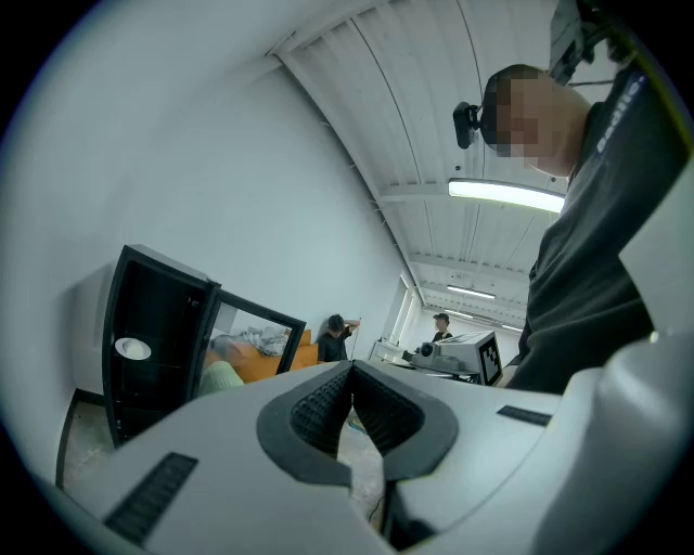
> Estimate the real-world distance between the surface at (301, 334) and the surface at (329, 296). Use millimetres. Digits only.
1203
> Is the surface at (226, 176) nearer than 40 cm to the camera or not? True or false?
False.
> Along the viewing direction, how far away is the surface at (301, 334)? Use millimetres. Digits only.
613
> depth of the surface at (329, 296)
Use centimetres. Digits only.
181.5
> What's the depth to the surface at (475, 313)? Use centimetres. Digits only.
401.2
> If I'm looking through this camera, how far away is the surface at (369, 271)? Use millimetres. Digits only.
2473
